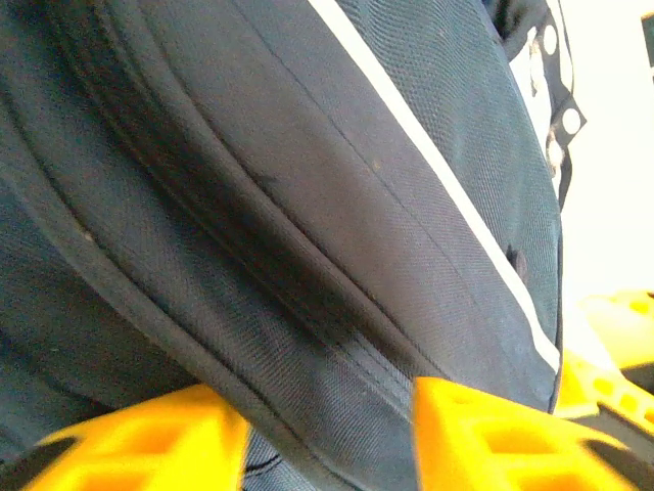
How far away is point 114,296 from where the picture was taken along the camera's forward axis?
68 millimetres

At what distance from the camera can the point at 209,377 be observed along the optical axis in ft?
0.25

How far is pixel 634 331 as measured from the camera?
0.794 feet

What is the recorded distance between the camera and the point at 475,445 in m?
0.06

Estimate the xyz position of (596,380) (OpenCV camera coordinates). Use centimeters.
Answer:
(14.6, 7.1, 21.6)

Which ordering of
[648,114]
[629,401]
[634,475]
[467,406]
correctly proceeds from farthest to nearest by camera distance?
[648,114], [629,401], [467,406], [634,475]

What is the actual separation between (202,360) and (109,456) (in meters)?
0.02

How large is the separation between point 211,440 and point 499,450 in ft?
0.17

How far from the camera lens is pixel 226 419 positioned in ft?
0.26

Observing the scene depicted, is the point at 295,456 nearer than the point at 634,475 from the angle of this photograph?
No

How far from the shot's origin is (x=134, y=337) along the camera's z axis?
0.08 meters

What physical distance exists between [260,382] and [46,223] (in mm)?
47

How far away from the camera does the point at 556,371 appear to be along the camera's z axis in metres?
0.20

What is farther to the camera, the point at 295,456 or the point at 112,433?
the point at 295,456

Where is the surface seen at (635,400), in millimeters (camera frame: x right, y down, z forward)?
(158, 78, 204)

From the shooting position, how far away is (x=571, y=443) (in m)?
0.06

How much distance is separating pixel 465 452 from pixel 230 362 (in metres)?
0.04
